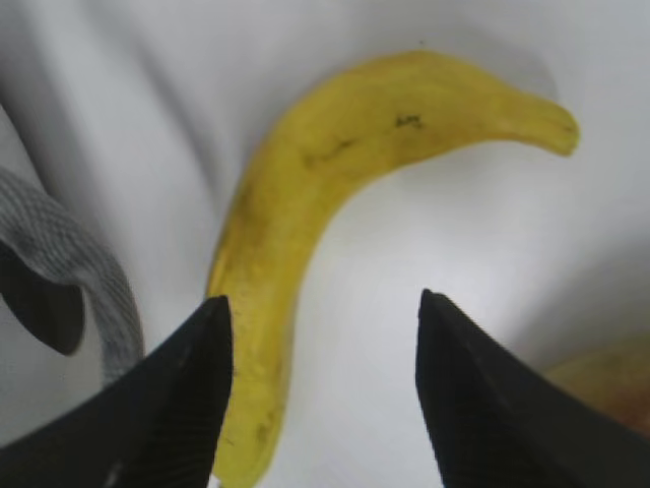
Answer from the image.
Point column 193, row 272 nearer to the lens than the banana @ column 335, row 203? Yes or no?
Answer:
No
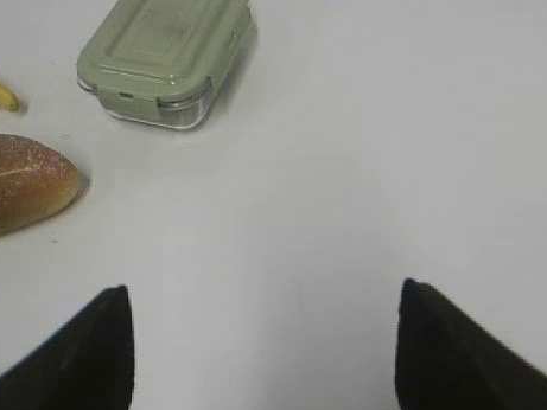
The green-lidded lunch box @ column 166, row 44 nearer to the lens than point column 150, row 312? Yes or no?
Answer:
No
